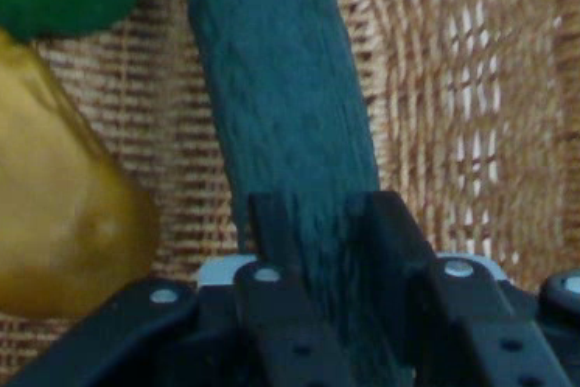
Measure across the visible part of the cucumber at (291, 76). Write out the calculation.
True span ≈ 3.4 cm
Edge pixels: (211, 94), (354, 63)
Apparent span = sqrt((354 - 211)^2 + (94 - 63)^2) = 146 px
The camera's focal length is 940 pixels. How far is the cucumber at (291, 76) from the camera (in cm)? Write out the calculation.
Distance = focal length * true span / apparent span = 940 * 3.4 / 146 = 21.9 cm
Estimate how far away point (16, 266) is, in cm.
24.1
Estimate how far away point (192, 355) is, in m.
0.141
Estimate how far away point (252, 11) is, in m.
0.217
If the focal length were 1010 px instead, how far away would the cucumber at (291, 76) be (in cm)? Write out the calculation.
Distance = focal length * true span / apparent span = 1010 * 3.4 / 146 = 23.5 cm
